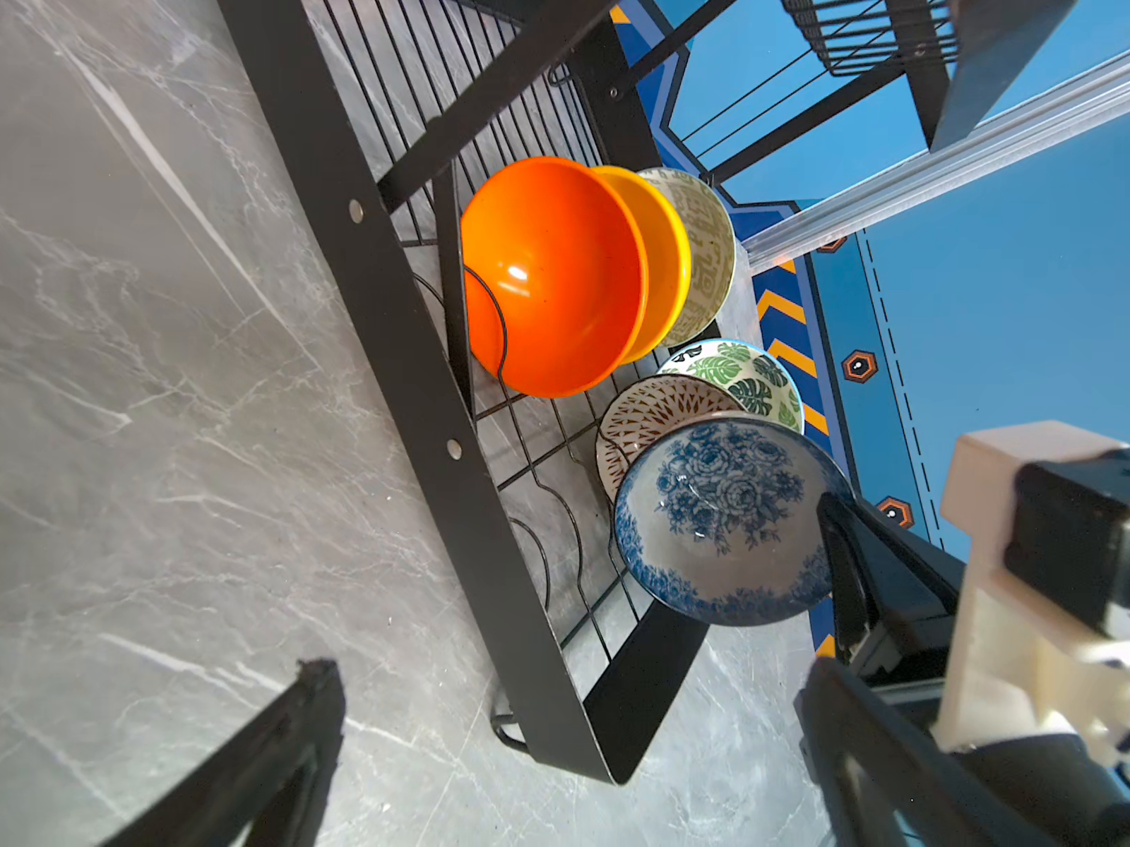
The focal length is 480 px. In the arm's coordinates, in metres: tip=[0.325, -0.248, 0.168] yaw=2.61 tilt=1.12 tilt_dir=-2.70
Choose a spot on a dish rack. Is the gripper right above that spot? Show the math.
Dish rack: at (474, 110)
Where the gripper would land: (289, 651)
Error right in the picture ≈ -0.021 m, after correcting for the viewing angle (in raw pixels, the point is right of the landing spot)
Error up in the picture ≈ 0.150 m
Picture right, in the arm's axes = (cos(yaw), sin(yaw)) = (cos(2.61), sin(2.61)) = (-0.862, 0.507)
Picture up, in the arm's axes = (-sin(yaw), cos(yaw)) = (-0.507, -0.862)
Move = error right · picture right + error up · picture up = -0.021 · (-0.862, 0.507) + 0.150 · (-0.507, -0.862) = (-0.058, -0.140) m
Goal = tip + move = (0.325, -0.248) + (-0.058, -0.140) = (0.267, -0.388) m
Distance to move = √((-0.058)² + (-0.140)²) = 0.152 m
Lined up (within 0.02 m)? 0.152 ≥ 0.02, so no
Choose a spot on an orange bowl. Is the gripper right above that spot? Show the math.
Orange bowl: at (554, 251)
Where the gripper would land: (289, 651)
Error right in the picture ≈ 0.074 m
Error up in the picture ≈ 0.188 m
Picture right, in the arm's axes = (cos(yaw), sin(yaw)) = (cos(2.61), sin(2.61)) = (-0.862, 0.507)
Picture up, in the arm's axes = (-sin(yaw), cos(yaw)) = (-0.507, -0.862)
Move = error right · picture right + error up · picture up = 0.074 · (-0.862, 0.507) + 0.188 · (-0.507, -0.862) = (-0.159, -0.125) m
Goal = tip + move = (0.325, -0.248) + (-0.159, -0.125) = (0.166, -0.373) m
Distance to move = √((-0.159)² + (-0.125)²) = 0.202 m
Lined up (within 0.02 m)? 0.202 ≥ 0.02, so no
